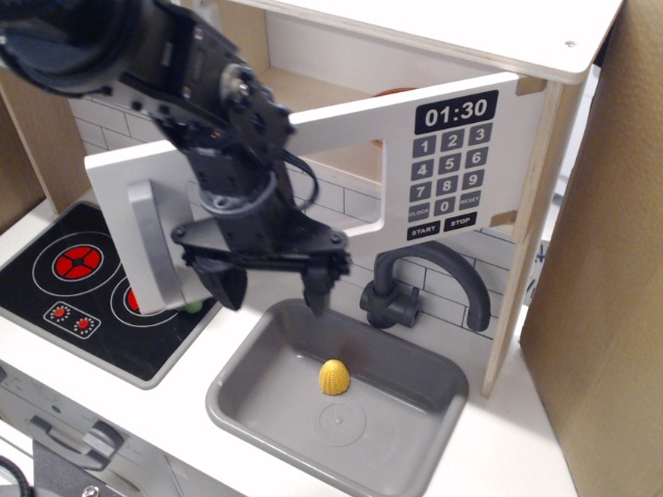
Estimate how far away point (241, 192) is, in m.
0.300
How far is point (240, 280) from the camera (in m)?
0.405
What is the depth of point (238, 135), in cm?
26.7
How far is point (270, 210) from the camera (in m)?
0.329
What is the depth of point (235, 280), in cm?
39.6
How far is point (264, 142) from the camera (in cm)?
28.8
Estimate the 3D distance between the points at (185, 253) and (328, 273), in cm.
8.8
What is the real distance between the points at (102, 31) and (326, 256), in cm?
19.3
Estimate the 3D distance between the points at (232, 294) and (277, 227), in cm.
7.3
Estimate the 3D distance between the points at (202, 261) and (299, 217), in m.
0.063
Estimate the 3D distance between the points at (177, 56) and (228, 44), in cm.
3.1
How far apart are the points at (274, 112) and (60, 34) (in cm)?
12.6
